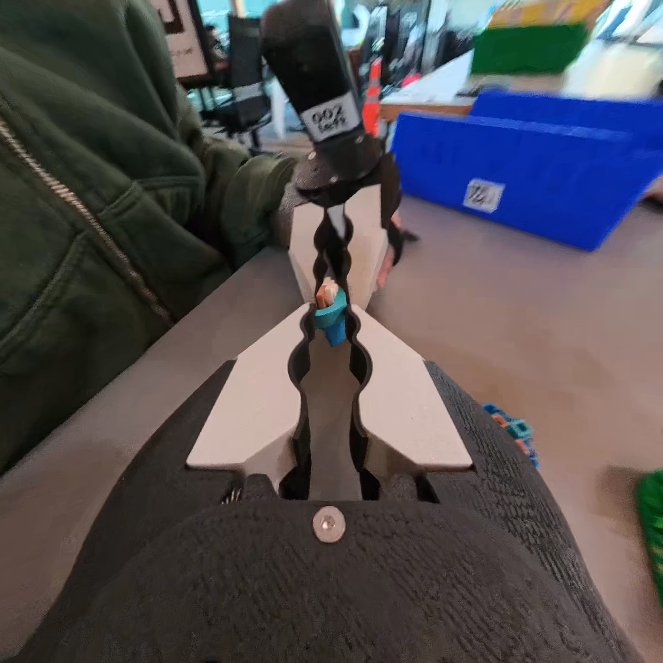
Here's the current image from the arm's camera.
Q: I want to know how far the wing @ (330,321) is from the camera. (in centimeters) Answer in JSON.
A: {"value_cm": 14.9}
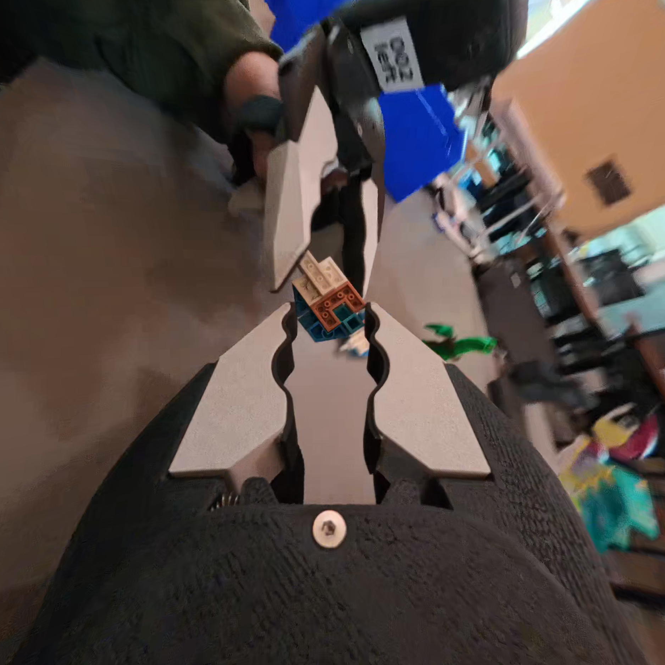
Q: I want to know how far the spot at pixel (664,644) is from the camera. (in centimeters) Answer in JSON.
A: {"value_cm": 225.8}
